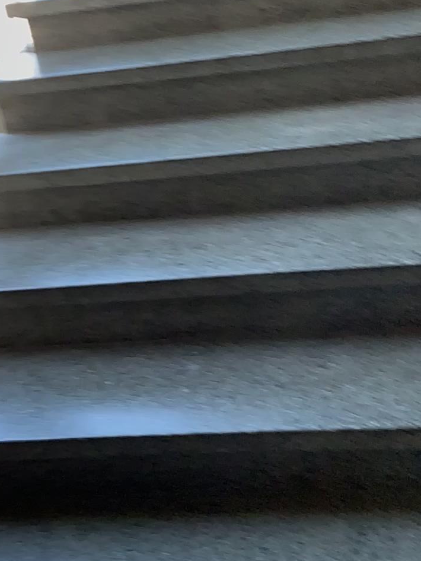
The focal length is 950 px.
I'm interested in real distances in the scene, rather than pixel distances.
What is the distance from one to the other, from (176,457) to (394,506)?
0.40 metres

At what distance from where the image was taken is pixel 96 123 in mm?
2504

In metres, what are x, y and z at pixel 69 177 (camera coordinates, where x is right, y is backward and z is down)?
(-0.34, -2.25, -0.25)

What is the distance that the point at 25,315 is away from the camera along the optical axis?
2.06 meters

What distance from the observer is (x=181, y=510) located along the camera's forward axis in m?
1.80

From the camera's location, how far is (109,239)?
219 cm

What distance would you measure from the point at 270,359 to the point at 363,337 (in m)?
0.19

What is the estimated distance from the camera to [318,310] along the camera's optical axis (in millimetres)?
1934

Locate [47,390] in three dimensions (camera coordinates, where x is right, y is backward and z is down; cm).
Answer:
(-33, -194, 22)

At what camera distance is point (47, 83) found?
2.52 m

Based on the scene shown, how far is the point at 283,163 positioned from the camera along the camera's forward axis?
213 centimetres

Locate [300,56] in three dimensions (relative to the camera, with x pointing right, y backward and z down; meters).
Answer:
(0.23, -2.33, -0.56)

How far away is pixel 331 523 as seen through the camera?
1695 mm

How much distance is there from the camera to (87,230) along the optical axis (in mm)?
2259
